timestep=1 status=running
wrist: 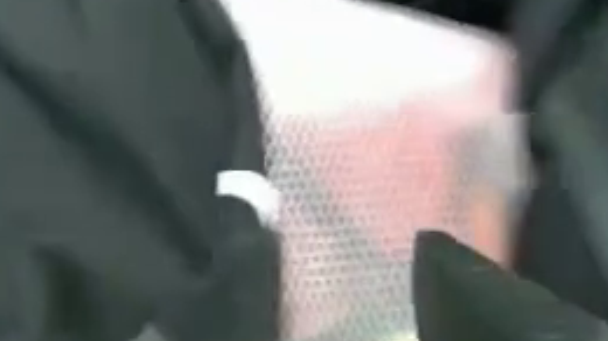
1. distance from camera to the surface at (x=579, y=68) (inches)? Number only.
6.3
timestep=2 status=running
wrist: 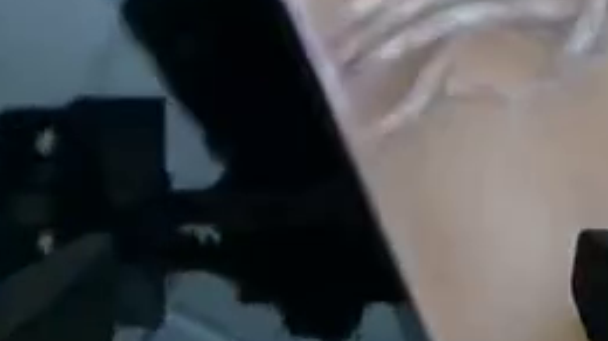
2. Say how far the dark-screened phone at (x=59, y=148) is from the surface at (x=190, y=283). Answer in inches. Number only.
1.1
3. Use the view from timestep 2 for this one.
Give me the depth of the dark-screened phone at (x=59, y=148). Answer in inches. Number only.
4.3
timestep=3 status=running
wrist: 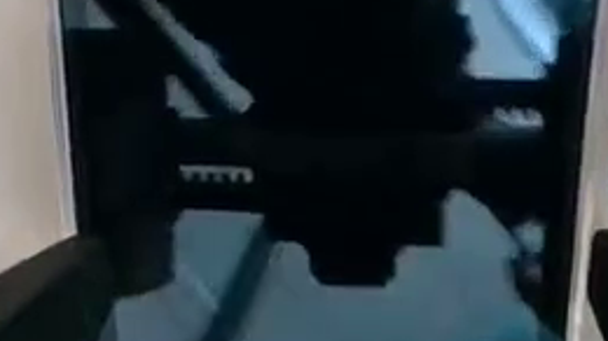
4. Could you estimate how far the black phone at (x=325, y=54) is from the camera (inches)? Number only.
3.8
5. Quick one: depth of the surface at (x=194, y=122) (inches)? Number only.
3.9
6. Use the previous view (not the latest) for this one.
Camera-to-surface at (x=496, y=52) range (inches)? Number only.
5.5
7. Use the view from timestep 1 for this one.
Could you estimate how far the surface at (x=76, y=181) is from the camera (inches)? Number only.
8.8
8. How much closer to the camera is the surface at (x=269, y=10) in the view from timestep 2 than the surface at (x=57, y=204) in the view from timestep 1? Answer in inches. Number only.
4.7
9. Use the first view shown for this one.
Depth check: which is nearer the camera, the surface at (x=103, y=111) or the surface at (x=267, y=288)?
surface at (x=267, y=288)
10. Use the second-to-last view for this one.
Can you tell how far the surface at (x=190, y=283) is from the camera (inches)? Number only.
4.5
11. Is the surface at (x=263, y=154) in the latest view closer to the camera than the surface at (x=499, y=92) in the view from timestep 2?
Yes.
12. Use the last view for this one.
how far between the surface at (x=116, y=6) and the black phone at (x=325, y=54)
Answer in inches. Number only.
1.1
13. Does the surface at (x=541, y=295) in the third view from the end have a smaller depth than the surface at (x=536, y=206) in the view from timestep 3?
Yes.
